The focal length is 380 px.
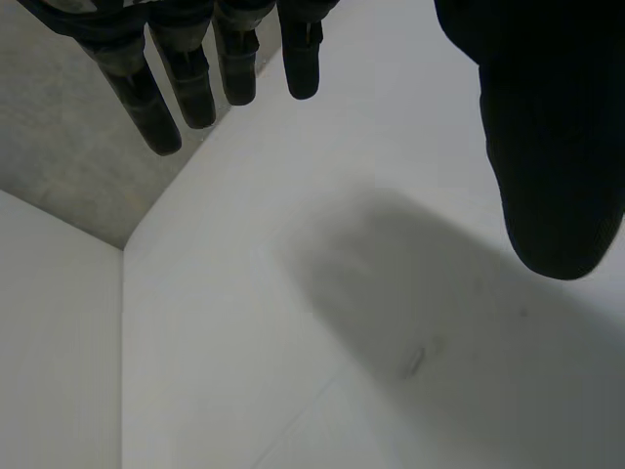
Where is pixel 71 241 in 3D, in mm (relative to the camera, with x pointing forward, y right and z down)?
(580, -369, 6)

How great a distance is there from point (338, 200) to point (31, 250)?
0.439 metres

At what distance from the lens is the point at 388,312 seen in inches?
8.34

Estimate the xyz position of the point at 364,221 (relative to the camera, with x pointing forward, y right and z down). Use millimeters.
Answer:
(261, 35, -11)

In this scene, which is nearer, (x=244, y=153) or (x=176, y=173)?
(x=244, y=153)

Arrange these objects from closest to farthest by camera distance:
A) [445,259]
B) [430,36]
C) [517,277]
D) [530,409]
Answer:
1. [530,409]
2. [517,277]
3. [445,259]
4. [430,36]

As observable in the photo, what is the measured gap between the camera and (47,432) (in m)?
0.318

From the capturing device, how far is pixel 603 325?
144 millimetres

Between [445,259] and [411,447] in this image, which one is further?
[445,259]

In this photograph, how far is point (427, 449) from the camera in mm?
164

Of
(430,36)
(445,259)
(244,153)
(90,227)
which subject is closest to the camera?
(445,259)

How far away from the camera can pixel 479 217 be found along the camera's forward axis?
20.2 centimetres

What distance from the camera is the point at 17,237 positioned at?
1.629 ft

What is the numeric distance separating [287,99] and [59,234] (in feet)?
1.306

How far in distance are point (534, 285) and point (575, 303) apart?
0.017 metres

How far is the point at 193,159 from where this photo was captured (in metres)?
0.637

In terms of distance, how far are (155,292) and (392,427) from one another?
366mm

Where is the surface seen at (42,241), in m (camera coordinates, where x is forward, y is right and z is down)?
(0.528, -0.377, 0.006)

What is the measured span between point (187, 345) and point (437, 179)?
25.9 centimetres

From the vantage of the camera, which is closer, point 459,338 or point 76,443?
point 459,338

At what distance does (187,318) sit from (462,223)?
274 mm

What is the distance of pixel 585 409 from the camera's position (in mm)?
135

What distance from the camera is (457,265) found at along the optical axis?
197mm
